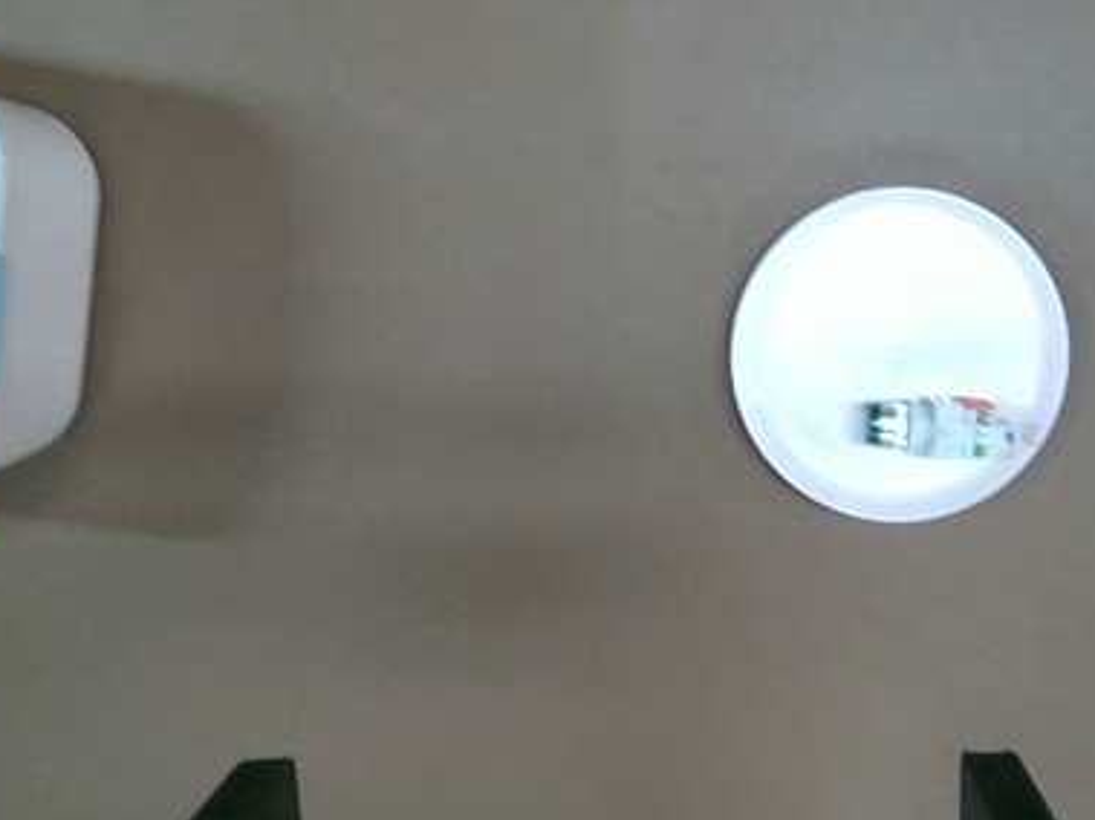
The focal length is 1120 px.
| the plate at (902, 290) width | 7.3 in |
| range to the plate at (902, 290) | 24.4 in |
